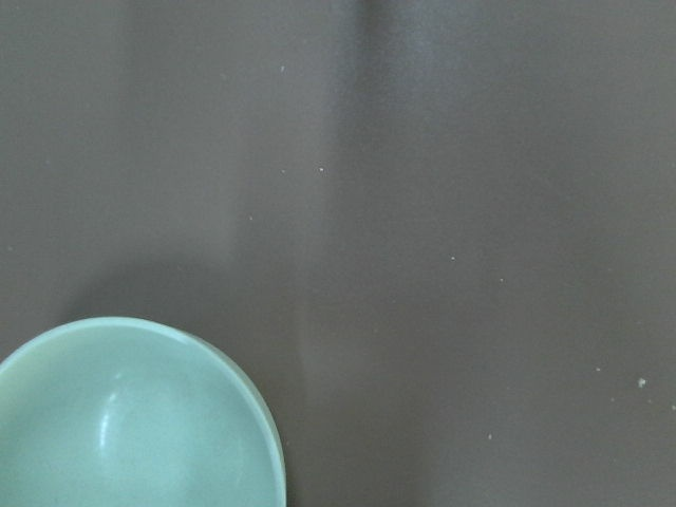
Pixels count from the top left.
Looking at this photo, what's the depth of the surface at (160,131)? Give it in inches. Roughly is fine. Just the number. 10
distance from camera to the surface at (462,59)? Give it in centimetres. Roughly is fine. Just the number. 24
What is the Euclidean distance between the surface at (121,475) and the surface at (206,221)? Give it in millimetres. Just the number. 129
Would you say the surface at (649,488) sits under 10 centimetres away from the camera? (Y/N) N
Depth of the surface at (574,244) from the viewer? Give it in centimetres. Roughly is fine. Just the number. 23
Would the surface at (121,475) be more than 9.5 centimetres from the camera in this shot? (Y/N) Y
